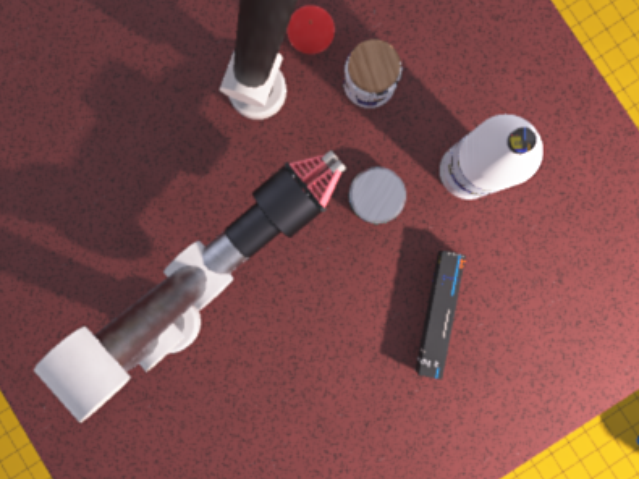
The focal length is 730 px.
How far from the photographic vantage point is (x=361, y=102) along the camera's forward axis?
110.6cm

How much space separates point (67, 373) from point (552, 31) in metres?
0.868

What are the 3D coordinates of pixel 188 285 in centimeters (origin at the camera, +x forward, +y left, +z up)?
(96.1, 17.1, -6.0)

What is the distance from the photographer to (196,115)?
3.735ft

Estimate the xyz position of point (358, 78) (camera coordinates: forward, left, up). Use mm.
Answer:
(1029, -55, 228)

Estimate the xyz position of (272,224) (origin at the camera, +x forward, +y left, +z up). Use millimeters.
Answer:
(999, 64, 21)

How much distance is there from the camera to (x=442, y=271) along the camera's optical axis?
1092mm

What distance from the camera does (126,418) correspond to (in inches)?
44.51

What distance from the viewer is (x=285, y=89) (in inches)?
44.11

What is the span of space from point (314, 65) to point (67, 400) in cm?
63.4

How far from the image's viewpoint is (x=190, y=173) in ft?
3.730

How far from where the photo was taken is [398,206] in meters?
1.101

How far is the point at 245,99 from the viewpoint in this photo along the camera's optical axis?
1028 millimetres

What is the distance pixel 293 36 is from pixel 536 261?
0.504m

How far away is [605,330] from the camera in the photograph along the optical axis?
1.133 metres
